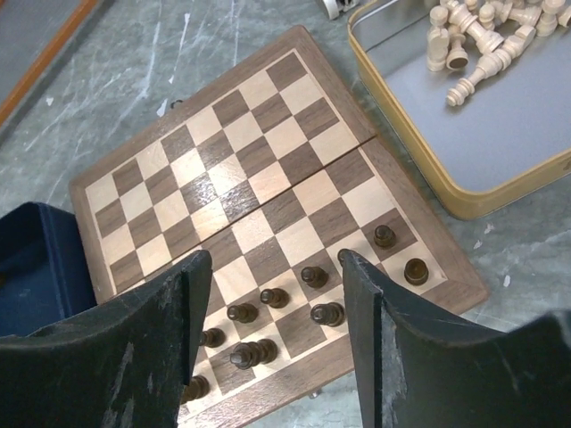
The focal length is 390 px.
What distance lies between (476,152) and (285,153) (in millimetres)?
155

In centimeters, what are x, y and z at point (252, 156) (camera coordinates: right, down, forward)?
(-2.8, -5.0, 34.0)

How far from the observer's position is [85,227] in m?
0.381

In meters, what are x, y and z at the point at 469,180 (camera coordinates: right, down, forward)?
(0.144, -0.026, 0.299)

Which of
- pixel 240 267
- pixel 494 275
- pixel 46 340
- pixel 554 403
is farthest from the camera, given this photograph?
pixel 240 267

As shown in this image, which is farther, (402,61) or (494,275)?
(402,61)

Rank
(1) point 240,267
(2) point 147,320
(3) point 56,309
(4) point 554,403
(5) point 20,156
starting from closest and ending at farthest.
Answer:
(4) point 554,403 → (2) point 147,320 → (1) point 240,267 → (3) point 56,309 → (5) point 20,156

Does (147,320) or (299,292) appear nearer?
(147,320)

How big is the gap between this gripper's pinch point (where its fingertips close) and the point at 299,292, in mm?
152

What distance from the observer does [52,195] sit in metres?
0.444

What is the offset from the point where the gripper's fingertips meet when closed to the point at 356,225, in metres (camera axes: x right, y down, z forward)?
(0.057, -0.010, 0.144)

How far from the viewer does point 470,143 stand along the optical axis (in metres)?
0.307

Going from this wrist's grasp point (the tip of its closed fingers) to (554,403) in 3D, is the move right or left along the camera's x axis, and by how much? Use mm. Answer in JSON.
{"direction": "right", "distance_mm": 29}

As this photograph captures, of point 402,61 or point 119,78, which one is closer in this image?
point 402,61

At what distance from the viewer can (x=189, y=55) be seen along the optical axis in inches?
17.01

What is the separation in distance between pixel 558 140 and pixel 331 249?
0.190 meters

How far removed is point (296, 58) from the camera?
0.353m

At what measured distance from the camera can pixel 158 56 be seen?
44.8cm

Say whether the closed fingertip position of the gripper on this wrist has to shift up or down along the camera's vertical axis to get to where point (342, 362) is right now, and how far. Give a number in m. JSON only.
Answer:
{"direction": "down", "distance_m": 0.087}

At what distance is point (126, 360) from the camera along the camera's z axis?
76 mm

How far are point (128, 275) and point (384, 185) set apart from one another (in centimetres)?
23.7

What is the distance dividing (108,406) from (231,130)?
0.307 meters

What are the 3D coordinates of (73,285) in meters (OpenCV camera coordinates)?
(-0.189, 0.064, 0.346)

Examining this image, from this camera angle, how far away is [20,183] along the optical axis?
1.533ft

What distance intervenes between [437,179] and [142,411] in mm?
241

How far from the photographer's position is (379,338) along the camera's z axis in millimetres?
87

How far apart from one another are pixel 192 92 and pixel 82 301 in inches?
9.24
